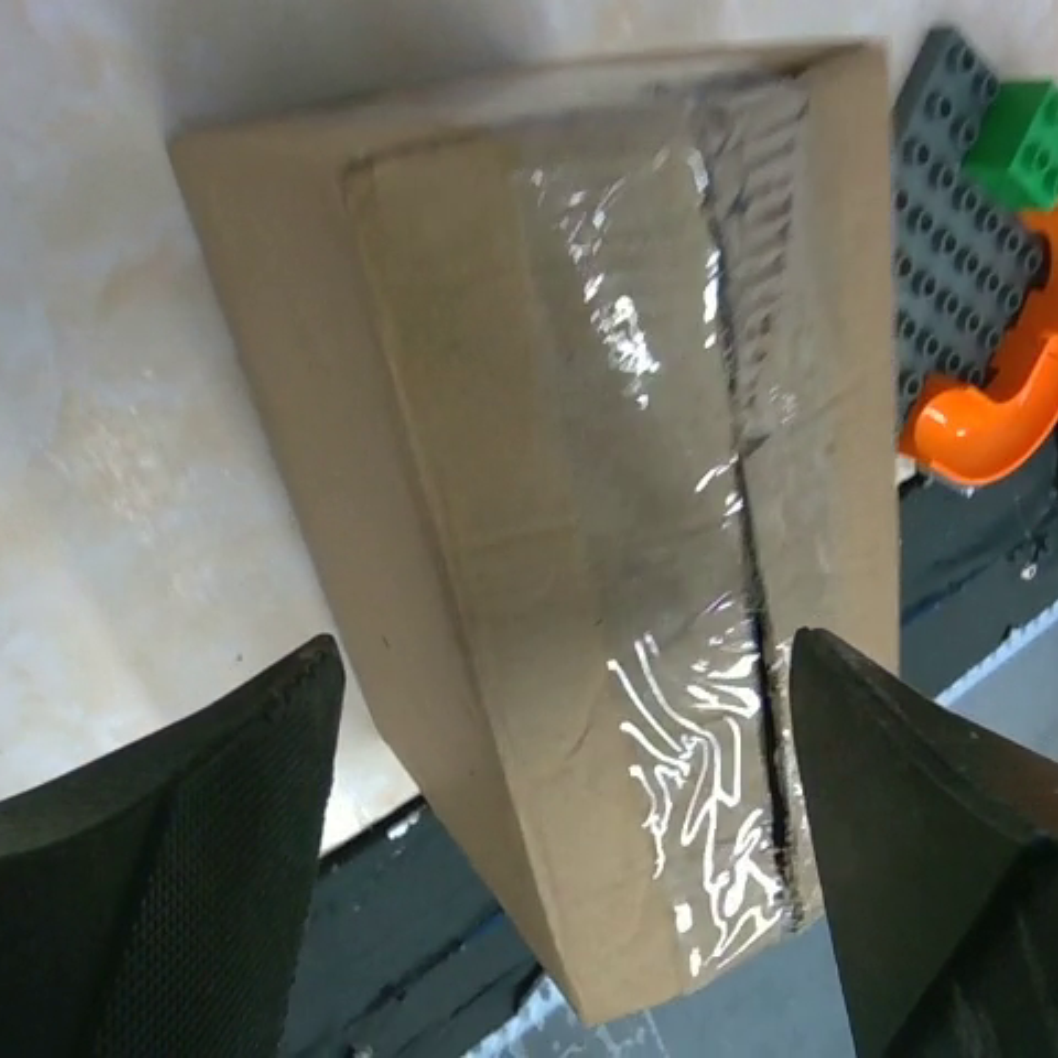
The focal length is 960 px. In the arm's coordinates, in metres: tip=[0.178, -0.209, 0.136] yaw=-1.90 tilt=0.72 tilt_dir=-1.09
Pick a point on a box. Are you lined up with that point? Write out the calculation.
Box: pixel (552, 263)
Where the gripper would land if lowered straight down: (559, 643)
Error right in the image: about -0.004 m
Error up in the image: about 0.060 m
Image right, in the arm's axes = (cos(yaw), sin(yaw)) = (cos(-1.90), sin(-1.90)) = (-0.323, -0.946)
Image up, in the arm's axes = (-sin(yaw), cos(yaw)) = (0.946, -0.323)
Move = error right * image right + error up * image up = -0.004 * (-0.323, -0.946) + 0.060 * (0.946, -0.323) = (0.058, -0.016) m
Goal = tip + move = (0.178, -0.209) + (0.058, -0.016) = (0.236, -0.225) m
Length of the move = sqrt(0.058^2 + (-0.016)^2) = 0.060 m
Lined up (within 0.02 m)? 0.060 >= 0.02, so no
